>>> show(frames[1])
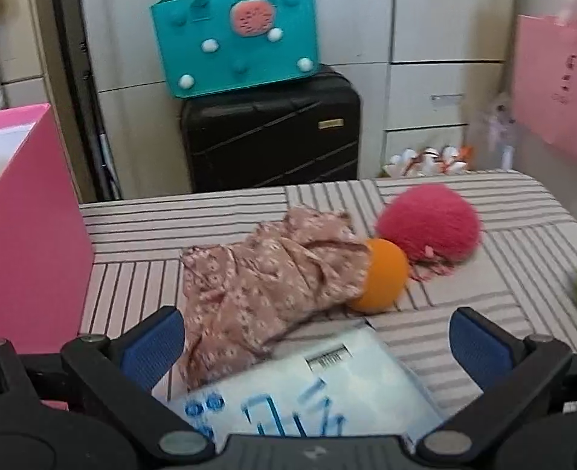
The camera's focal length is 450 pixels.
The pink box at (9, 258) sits 16.5 centimetres from the camera.
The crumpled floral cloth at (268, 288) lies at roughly 21.0 centimetres from the camera.
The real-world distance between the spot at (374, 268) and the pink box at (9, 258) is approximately 17.7 centimetres.
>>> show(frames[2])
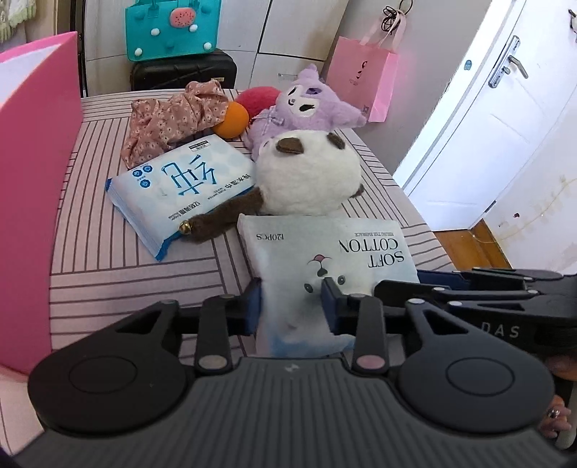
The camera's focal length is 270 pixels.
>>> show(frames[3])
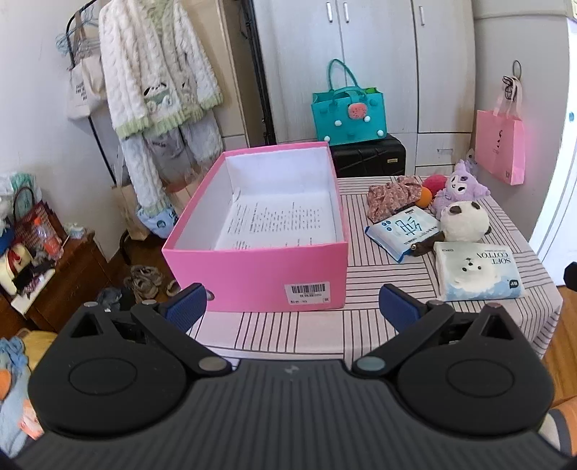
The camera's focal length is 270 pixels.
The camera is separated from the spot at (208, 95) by 108.1 centimetres.
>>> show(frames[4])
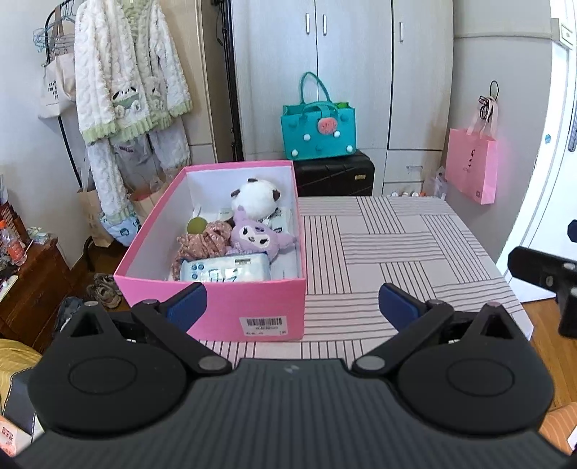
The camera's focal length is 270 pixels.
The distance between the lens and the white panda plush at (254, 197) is 43.6 centimetres.
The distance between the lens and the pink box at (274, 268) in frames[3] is 27.6 centimetres.
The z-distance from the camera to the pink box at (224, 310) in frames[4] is 26.0 centimetres.
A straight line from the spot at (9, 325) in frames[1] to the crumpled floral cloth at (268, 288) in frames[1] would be 11.8 centimetres long.
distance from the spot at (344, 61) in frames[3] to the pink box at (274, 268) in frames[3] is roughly 109.5 centimetres
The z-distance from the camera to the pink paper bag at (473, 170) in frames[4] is 92.3 centimetres.
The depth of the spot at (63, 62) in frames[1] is 69.6 centimetres.
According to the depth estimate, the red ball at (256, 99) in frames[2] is 28.6 centimetres from the camera.
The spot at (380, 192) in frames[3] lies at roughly 46.7 centimetres from the camera.
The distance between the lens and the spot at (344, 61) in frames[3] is 102.2 centimetres.
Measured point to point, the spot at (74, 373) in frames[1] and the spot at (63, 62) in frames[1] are 78.6 centimetres apart.
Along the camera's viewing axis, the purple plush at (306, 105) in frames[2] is 22.9 centimetres out.
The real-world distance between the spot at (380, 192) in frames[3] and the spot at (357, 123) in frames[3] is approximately 66.2 centimetres.
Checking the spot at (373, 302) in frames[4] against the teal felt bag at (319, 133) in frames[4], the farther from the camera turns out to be the teal felt bag at (319, 133) in frames[4].
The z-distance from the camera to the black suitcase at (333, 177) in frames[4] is 108.2 centimetres.
